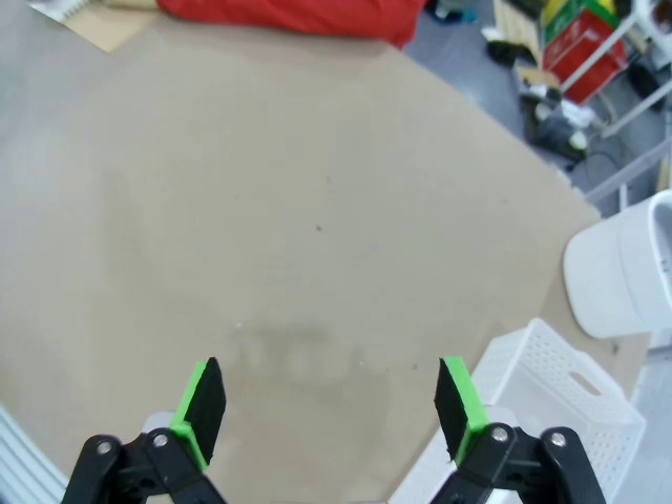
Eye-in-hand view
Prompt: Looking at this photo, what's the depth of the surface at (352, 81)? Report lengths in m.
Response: 0.395 m

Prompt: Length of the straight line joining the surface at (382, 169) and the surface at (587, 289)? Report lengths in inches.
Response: 10.0 in

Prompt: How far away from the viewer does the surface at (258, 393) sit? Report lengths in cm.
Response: 30.5 cm

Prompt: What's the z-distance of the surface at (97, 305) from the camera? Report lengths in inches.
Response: 11.6 in

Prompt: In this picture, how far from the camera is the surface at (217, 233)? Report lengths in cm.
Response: 33.1 cm

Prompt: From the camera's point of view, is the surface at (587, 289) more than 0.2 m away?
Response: yep

